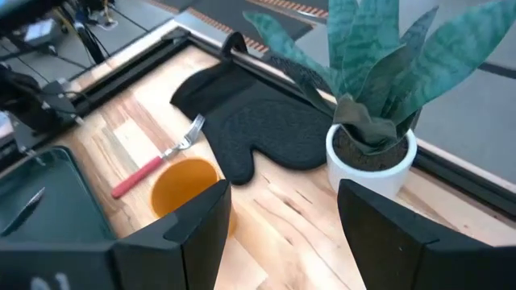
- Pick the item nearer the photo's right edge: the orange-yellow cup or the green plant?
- the green plant
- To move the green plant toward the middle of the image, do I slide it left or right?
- left
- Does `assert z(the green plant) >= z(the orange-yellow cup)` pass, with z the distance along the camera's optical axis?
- no
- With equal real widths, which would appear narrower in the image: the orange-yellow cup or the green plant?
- the orange-yellow cup
